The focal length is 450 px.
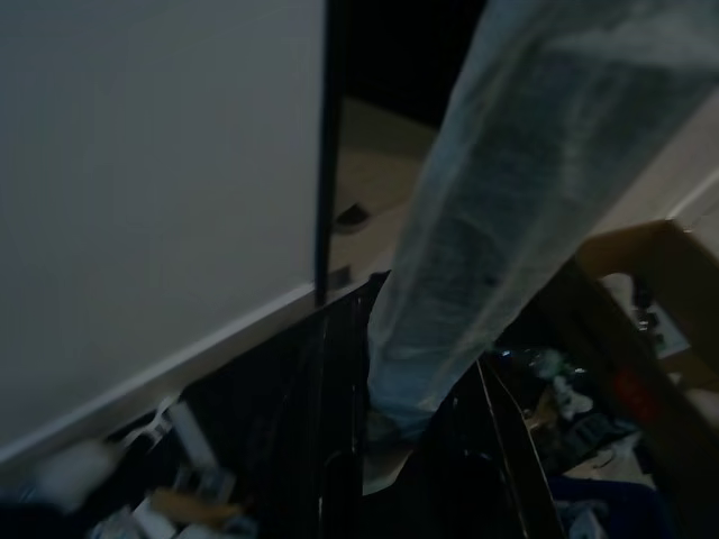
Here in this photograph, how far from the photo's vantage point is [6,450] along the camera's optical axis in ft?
1.475

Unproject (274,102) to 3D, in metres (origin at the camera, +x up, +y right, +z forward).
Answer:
(0.145, -0.074, 0.391)

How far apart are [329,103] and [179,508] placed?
1.443ft

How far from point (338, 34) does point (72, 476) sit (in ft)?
1.653

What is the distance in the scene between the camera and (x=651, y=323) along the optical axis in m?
0.672

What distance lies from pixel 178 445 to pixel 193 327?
0.140 metres

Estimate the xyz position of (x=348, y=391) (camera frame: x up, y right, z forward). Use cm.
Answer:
(-1.8, -0.2, 6.7)

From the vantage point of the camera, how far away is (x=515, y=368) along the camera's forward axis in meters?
0.606

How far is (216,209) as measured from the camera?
43.1cm

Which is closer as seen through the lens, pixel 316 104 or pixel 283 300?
pixel 316 104

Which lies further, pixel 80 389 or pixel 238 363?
pixel 238 363

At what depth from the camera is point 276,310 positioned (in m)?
0.605

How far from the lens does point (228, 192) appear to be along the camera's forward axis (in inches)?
16.80

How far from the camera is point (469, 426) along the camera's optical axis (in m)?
0.066

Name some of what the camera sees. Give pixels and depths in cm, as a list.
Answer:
- white broom handle (494, 213): 5.4 cm

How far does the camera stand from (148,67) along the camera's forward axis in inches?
11.98

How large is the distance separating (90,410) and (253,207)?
0.286 metres

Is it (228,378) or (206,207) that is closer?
(206,207)
